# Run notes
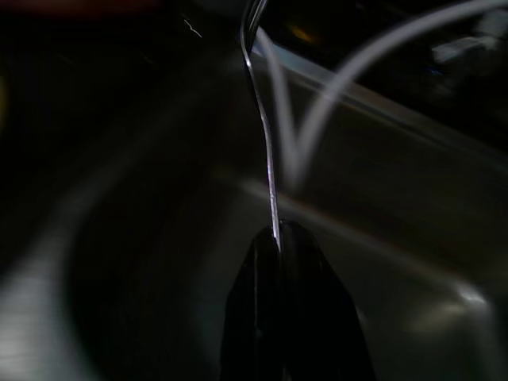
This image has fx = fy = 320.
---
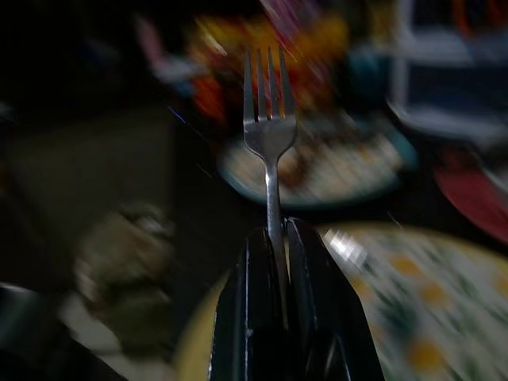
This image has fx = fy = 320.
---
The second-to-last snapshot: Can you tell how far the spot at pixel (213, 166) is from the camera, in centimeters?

41.9 centimetres

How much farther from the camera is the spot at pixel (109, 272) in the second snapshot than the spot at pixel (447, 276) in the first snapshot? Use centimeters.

41.9 centimetres

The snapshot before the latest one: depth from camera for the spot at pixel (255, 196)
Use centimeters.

45.9 centimetres

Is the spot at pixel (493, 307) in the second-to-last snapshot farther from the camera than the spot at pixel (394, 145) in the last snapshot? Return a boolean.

true

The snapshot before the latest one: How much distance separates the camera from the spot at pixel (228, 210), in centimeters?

44.2 centimetres

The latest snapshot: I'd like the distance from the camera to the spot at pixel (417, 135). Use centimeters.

42.4 centimetres

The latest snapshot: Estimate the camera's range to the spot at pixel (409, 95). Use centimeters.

42.2 centimetres

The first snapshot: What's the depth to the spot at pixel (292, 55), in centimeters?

33.2 centimetres

